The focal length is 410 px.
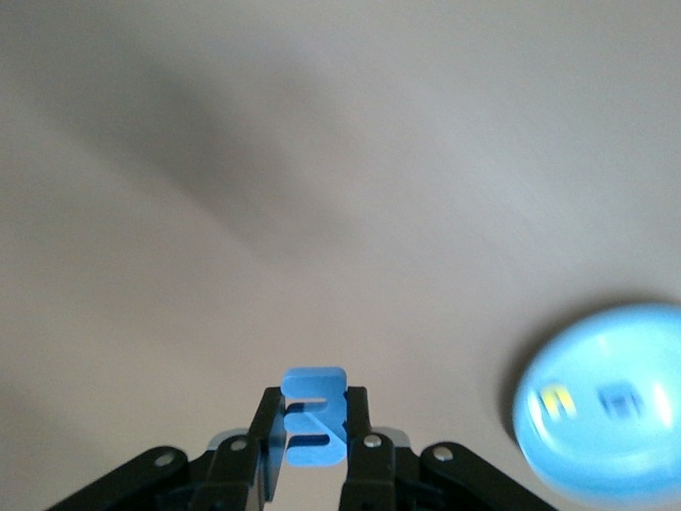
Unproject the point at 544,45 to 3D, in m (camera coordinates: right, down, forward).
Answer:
(0.143, -0.151, 0.290)

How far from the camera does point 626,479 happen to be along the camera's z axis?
386 mm

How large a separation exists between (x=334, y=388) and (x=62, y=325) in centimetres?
35.8

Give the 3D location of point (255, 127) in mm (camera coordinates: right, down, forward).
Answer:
(-68, -101, 320)

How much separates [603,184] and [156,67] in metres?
0.356

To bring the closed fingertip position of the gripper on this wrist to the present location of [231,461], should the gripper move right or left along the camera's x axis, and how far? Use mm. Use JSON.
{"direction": "left", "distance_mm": 19}

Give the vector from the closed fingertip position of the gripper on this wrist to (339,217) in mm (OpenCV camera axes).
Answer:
(9, -92, 176)

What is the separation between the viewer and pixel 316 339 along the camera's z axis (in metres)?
0.378

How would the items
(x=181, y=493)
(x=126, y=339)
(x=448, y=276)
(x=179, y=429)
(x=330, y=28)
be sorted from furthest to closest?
(x=179, y=429) > (x=126, y=339) > (x=448, y=276) > (x=330, y=28) > (x=181, y=493)

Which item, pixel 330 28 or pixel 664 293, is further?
pixel 664 293

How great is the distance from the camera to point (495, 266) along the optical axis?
0.345m

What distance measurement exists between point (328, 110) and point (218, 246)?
0.146 meters

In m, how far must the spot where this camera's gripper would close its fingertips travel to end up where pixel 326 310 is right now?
0.204

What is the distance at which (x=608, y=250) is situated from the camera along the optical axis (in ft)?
1.097

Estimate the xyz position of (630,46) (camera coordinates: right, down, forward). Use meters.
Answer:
(0.203, -0.148, 0.287)

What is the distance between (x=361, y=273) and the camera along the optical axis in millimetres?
354

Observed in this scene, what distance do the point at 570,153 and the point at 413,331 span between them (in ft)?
0.629

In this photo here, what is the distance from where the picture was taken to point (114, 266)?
1.202 ft

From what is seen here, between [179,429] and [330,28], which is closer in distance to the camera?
[330,28]

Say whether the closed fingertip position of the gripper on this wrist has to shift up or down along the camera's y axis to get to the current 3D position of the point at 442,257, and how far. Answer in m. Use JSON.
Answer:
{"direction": "up", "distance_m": 0.060}

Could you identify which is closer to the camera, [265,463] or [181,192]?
[265,463]

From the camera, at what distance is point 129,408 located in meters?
0.417

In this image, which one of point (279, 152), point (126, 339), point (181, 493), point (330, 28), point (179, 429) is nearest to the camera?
point (181, 493)

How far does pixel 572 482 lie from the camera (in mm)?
385

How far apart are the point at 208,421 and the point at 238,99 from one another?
31.0cm

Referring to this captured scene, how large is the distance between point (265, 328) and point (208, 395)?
9.9 centimetres

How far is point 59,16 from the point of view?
0.303m
